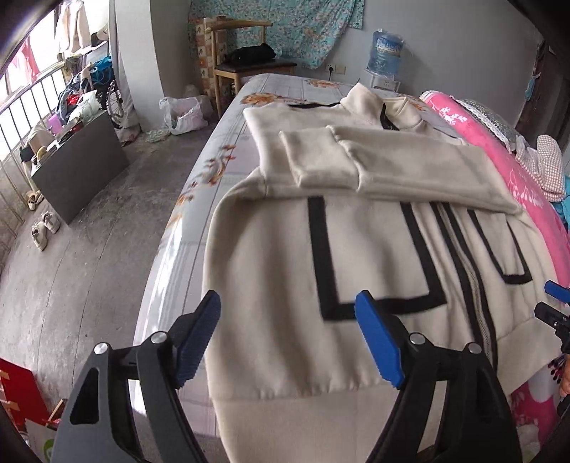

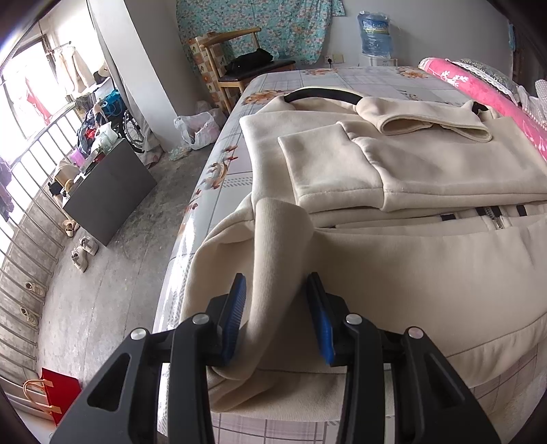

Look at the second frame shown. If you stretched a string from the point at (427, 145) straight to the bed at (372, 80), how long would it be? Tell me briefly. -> Approximately 0.321m.
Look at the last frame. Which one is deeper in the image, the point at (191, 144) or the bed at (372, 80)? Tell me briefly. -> The point at (191, 144) lies farther out.
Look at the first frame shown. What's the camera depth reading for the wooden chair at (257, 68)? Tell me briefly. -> Approximately 0.891m.
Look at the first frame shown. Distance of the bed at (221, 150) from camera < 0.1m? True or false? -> False.
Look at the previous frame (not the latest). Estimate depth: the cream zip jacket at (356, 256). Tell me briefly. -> Around 0.178m.
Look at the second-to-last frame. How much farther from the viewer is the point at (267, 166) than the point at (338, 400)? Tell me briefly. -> Depth difference is 0.104m.
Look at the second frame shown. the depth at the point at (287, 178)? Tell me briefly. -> Close to 0.181m.
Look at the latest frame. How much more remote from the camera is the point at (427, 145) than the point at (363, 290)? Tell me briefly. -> 0.062m more distance.
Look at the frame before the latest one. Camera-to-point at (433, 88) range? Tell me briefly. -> Looks like 1.310m.
